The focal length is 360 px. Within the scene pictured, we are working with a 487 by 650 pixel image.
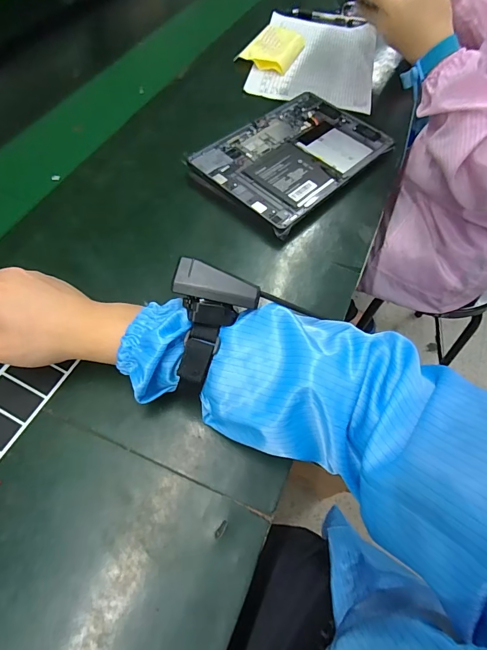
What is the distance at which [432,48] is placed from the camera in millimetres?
446

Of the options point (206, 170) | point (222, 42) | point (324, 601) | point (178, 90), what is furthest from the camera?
point (222, 42)

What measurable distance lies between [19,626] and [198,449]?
161 mm

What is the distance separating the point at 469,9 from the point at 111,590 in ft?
3.12

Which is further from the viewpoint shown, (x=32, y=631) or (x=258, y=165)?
(x=258, y=165)

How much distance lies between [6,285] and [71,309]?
1.94 inches

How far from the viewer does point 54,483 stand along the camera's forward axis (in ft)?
0.95

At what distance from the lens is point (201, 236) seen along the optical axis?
430 millimetres

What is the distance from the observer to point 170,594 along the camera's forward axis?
10.25 inches

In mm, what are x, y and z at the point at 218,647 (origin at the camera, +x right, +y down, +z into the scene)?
(-17, 220, 247)

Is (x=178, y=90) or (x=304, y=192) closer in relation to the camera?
(x=304, y=192)

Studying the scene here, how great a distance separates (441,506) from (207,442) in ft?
0.60

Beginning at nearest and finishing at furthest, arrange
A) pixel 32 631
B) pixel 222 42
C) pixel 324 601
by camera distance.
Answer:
pixel 32 631 → pixel 324 601 → pixel 222 42

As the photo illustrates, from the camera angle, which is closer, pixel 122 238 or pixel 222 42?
pixel 122 238

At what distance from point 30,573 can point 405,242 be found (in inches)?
26.69

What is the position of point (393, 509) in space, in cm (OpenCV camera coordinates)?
(8.8, 10.7, 21.0)

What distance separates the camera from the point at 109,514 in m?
0.28

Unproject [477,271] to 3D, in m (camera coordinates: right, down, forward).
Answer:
(0.412, -0.094, 0.637)

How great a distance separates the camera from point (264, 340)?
0.924 ft

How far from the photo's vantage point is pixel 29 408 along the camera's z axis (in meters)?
0.32

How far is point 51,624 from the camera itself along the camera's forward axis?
24.4 centimetres

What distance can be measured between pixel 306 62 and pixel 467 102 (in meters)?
0.33

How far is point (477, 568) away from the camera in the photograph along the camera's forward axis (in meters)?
0.17
